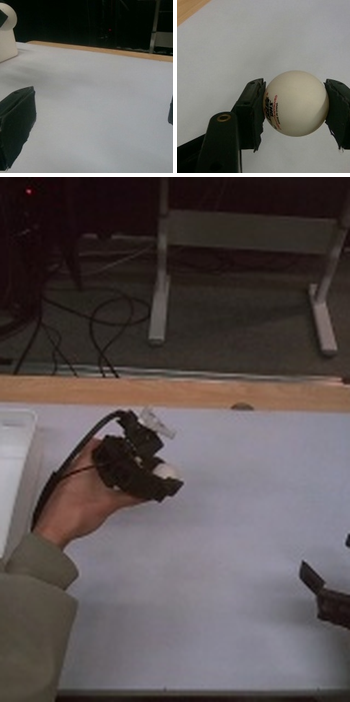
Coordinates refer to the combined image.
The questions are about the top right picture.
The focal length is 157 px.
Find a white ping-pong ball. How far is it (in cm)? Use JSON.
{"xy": [295, 104], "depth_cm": 7.2}
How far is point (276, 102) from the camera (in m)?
0.07
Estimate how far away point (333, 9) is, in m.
0.32
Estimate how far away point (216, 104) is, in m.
0.24
